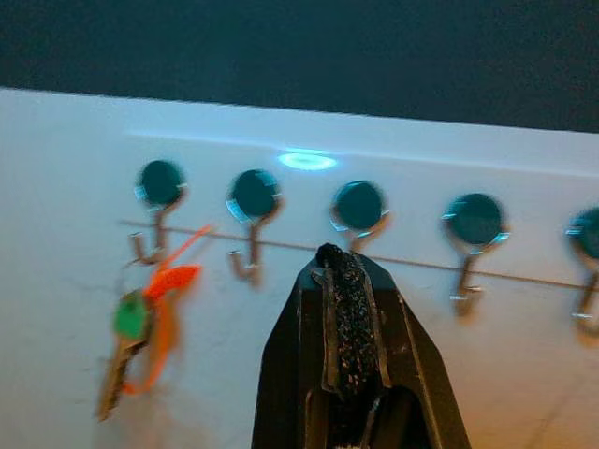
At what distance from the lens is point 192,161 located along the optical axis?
168 mm

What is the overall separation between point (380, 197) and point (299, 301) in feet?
0.255

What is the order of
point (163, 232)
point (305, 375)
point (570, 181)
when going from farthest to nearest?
point (163, 232)
point (570, 181)
point (305, 375)

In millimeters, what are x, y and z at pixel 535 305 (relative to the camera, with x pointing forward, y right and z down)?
(138, 86, 31)

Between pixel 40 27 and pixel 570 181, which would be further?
pixel 40 27

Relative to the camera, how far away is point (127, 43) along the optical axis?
18.0 cm

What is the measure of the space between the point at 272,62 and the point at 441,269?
0.111m

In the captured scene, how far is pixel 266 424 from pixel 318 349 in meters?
0.016

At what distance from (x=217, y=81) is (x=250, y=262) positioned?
0.082 m

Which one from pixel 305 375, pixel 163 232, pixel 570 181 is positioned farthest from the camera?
pixel 163 232

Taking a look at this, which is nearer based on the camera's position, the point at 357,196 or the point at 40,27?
the point at 357,196

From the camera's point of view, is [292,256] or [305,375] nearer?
[305,375]

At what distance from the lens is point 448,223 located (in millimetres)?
145

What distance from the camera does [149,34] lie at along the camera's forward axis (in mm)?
177

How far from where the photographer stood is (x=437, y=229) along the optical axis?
0.478ft

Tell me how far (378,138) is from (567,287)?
0.288 feet

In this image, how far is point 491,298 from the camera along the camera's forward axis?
14.1 cm

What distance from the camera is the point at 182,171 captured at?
16.9cm

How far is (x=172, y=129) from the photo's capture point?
6.77 inches

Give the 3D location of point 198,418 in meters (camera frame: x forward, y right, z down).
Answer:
(0.165, -0.044, 0.087)

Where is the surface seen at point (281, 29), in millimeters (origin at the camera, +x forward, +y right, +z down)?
(163, -8, -83)

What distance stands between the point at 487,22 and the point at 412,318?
12.6cm

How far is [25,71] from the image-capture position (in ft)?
0.632
